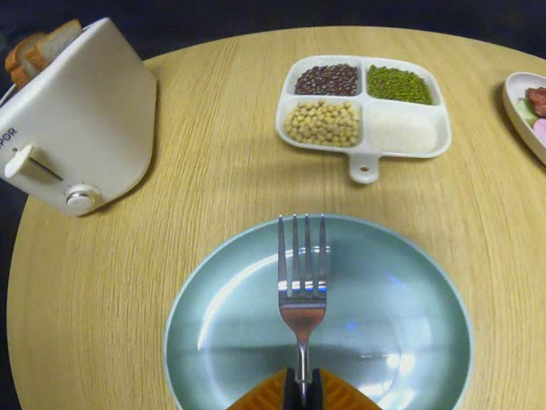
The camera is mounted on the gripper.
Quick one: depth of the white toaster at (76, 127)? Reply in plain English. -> The white toaster at (76, 127) lies at roughly 7 inches from the camera.
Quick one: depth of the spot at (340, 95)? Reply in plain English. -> The spot at (340, 95) lies at roughly 11 inches from the camera.
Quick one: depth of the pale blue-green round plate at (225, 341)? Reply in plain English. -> The pale blue-green round plate at (225, 341) lies at roughly 8 inches from the camera.
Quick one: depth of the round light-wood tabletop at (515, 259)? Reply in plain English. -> The round light-wood tabletop at (515, 259) lies at roughly 7 inches from the camera.
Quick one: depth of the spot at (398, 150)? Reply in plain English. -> The spot at (398, 150) lies at roughly 10 inches from the camera.
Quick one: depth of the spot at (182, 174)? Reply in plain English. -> The spot at (182, 174) lies at roughly 11 inches from the camera.
